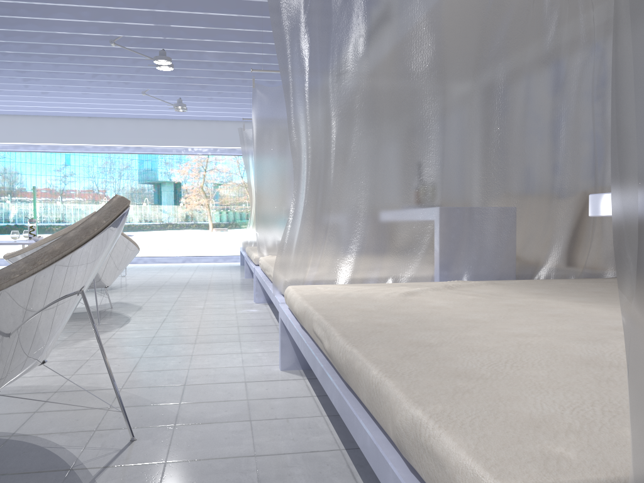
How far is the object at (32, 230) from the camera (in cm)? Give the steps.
Endpoints: (32, 218), (32, 239)
Actual span ≈ 17.8 cm
Span in the image = 239 − 218 = 21 px
Focal length ≈ 560 px
Distance = focal length × actual span / span in the image = 560 × 17.8 / 21 = 474.7 cm
